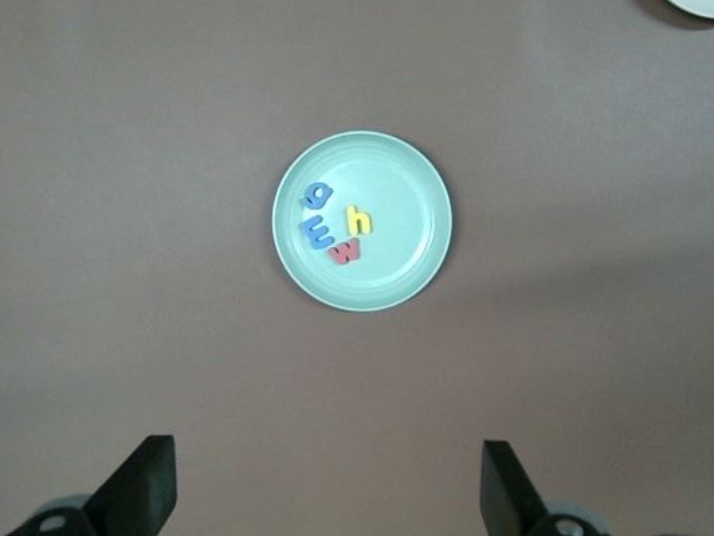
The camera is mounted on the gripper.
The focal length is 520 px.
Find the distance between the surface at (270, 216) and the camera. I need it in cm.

About 60.8 cm.

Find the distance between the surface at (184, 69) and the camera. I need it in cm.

About 58.9 cm.

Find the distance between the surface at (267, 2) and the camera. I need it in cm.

About 57.5 cm.

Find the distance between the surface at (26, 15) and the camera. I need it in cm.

About 58.9 cm.

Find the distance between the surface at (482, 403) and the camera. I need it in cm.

About 62.8 cm.

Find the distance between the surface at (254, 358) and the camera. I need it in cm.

About 63.2 cm.

